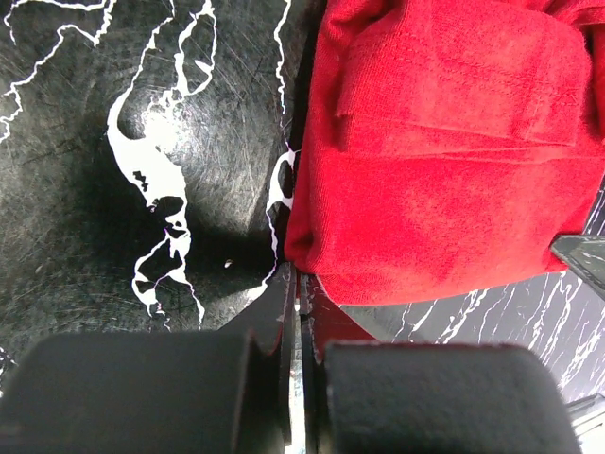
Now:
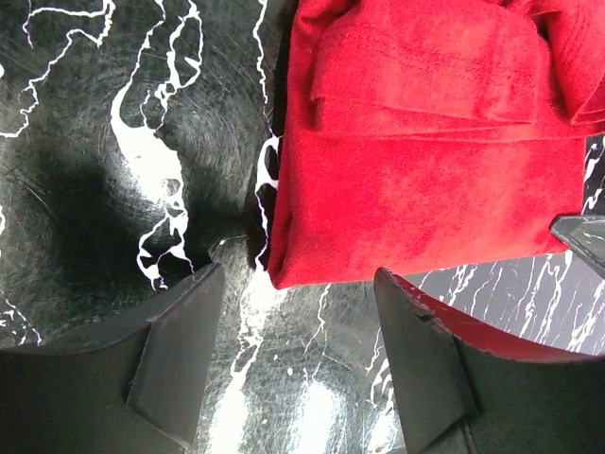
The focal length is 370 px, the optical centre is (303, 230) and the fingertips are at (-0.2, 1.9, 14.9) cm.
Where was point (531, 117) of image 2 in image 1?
[571, 140]
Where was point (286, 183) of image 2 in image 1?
[304, 204]
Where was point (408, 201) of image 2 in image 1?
[432, 225]
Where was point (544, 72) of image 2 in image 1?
[584, 88]
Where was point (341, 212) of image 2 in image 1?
[364, 237]
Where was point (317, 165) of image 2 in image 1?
[340, 186]
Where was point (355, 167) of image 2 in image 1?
[380, 189]
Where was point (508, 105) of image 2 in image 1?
[547, 125]
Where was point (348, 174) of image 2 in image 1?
[372, 196]
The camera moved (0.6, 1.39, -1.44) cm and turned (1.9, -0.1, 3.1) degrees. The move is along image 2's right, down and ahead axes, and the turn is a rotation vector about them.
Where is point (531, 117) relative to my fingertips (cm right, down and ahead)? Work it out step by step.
Match in image 1: (571, 140)
Lens distortion: small
With the camera's turn undone = (571, 140) rotated by (-1.9, 0.1, -3.1) degrees = (565, 139)
Shift in x = 565 - 531 = 34 px
Pixels from centre = 565 - 303 = 262 px
Depth = (focal length * move right - pixels from centre * move ahead) / shift = (370 * 0.6 - 262 * (-1.44)) / 34 = (222 - (-377.28)) / 34 = 599.28 / 34 = 17.6 cm
Right of the camera ~ 11.0 cm
Down from the camera ~ -5.4 cm
From the fingertips = (right, down, depth) - fingertips = (11.0, -5.4, 17.6) - (-0.2, 1.9, 14.9) = (11.2, -7.3, 2.7) cm
Would the fingertips close on that exact spot? no
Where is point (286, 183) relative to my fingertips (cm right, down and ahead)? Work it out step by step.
Match in image 1: (304, 204)
Lens distortion: small
With the camera's turn undone = (304, 204) rotated by (-1.9, 0.1, -3.1) degrees = (304, 216)
Shift in y = 216 - 183 = 33 px
Pixels from centre = 216 - 230 = -14 px
Depth = (focal length * move down - pixels from centre * move ahead) / shift = (370 * 1.39 - (-14) * (-1.44)) / 33 = (514.3 - 20.16) / 33 = 494.14 / 33 = 15.0 cm
Right of the camera = (x - centre x) * depth / focal length = (286 - 303) * 15.0 / 370 = -0.7 cm
Down from the camera = (y - centre y) * depth / focal length = (183 - 230) * 15.0 / 370 = -1.9 cm
From the fingertips = (right, down, depth) - fingertips = (-0.7, -1.9, 15.0) - (-0.2, 1.9, 14.9) = (-0.5, -3.8, 0.1) cm
Would the fingertips close on that exact spot? no
